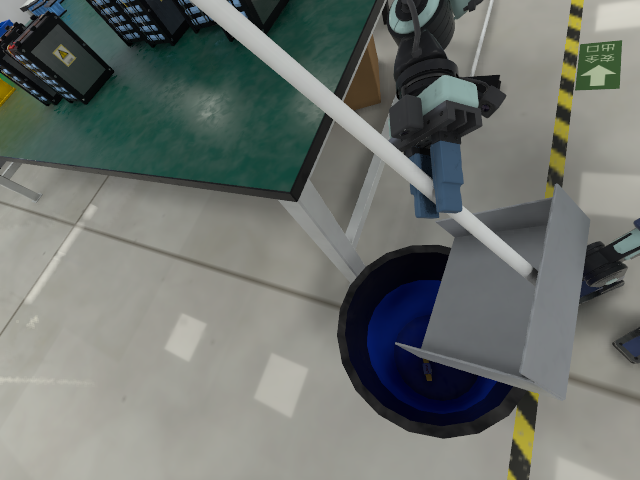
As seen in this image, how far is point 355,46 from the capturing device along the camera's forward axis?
2.583 feet

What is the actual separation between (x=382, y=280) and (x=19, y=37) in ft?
5.282

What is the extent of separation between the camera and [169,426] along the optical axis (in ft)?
4.434

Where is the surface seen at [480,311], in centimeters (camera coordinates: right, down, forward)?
(28.1, 12.5, 53.2)

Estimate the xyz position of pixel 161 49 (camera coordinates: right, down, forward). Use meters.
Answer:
(-0.651, -0.783, 1.247)

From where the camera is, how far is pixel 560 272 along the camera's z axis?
407 mm

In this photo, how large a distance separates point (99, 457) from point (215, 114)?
1639mm

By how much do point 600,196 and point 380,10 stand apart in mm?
1035

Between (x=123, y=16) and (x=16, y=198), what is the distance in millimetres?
2818

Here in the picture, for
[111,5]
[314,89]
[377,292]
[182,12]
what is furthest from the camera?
[111,5]

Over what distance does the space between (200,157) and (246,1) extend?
490 millimetres

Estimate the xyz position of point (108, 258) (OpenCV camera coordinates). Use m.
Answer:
(-1.417, 0.124, 2.035)

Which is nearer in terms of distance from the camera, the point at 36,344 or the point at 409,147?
the point at 409,147

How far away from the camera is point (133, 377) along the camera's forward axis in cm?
153.8

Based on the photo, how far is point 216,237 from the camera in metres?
1.756

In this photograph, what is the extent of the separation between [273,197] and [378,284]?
371 millimetres

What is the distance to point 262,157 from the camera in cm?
72.6

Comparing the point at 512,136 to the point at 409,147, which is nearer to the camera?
the point at 409,147

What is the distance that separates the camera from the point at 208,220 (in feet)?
6.046

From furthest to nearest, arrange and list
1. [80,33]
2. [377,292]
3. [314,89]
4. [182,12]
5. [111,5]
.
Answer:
[80,33]
[111,5]
[182,12]
[377,292]
[314,89]

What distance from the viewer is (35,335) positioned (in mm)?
1960

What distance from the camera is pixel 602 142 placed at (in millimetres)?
1211

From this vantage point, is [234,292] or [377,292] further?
[234,292]
